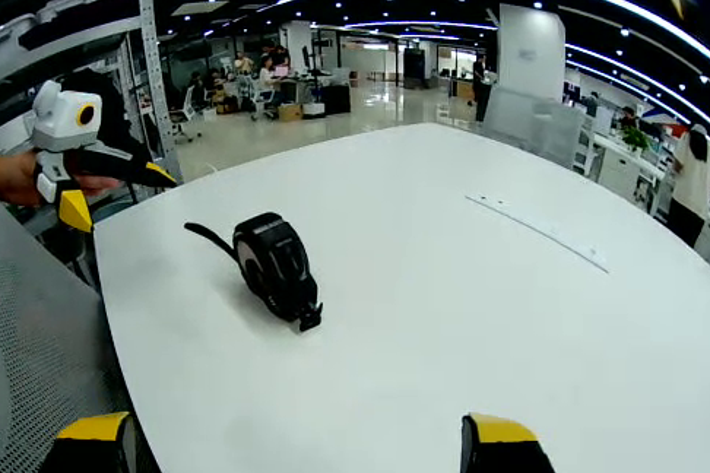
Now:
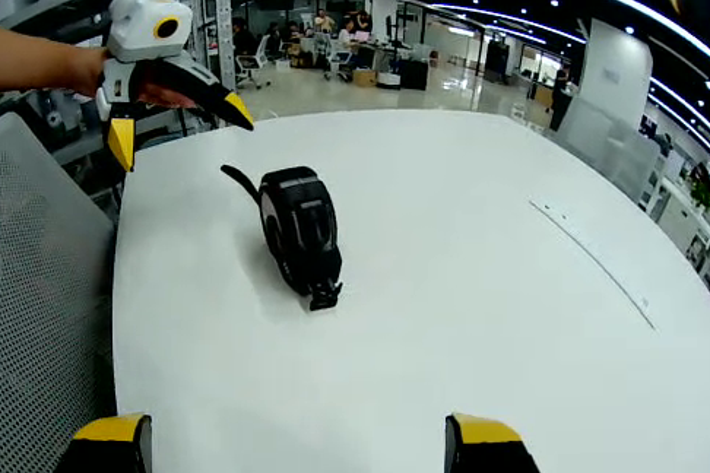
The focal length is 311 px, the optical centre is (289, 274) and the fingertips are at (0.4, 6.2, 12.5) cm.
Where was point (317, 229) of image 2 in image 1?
[294, 262]
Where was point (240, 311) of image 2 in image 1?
[235, 346]
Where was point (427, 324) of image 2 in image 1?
[402, 323]
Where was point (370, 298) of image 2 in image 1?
[350, 313]
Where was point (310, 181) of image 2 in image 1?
[278, 224]
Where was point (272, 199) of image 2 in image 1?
[249, 244]
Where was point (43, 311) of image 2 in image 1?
[56, 381]
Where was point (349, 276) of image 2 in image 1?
[326, 298]
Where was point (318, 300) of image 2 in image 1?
[305, 322]
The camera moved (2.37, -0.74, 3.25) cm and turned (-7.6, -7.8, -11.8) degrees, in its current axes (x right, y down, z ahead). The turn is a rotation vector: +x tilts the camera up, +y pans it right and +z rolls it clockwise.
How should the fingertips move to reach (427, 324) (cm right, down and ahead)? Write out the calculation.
In image 1: (402, 323)
Lens distortion: too large to triangulate
Depth by eye ≈ 23.3 cm
Right of the camera ≈ 11.2 cm
Down from the camera ≈ 4.1 cm
From the fingertips = (right, down, depth) - fingertips = (11.2, 4.1, 23.3) - (0.4, 6.2, 12.5) = (10.8, -2.1, 10.8) cm
Would the fingertips close on that exact spot? no
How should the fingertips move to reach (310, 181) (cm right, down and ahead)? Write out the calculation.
In image 1: (278, 224)
Lens distortion: small
With the camera's turn undone = (278, 224) rotated by (7.6, 7.8, 11.8) degrees = (336, 183)
Disparity in x = 336 - 310 = 26 px
Pixels from centre = 336 - 289 = 47 px
Depth = (focal length × move right - pixels from centre × move ahead) / disparity = (311 × 2.37 - 47 × 3.25) / 26 = (737.07 - 152.75) / 26 = 584.32 / 26 = 22.5 cm
Right of the camera ≈ 1.6 cm
Down from the camera ≈ -6.9 cm
From the fingertips = (right, down, depth) - fingertips = (1.6, -6.9, 22.5) - (0.4, 6.2, 12.5) = (1.2, -13.1, 10.0) cm
Would the fingertips close on that exact spot? no
